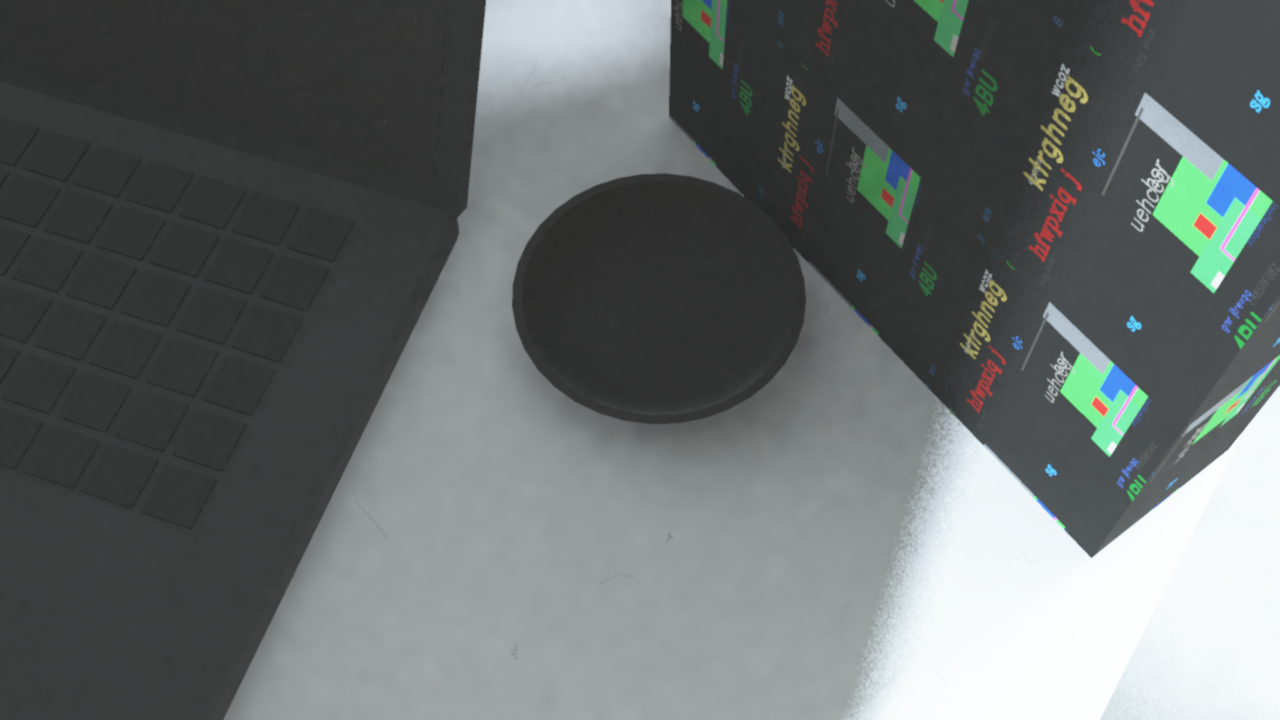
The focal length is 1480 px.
camera depth of pixel (931, 380) (mm)	447
camera depth of the bowl near (658, 298) (mm)	464
camera depth of pixel (849, 222) (mm)	435
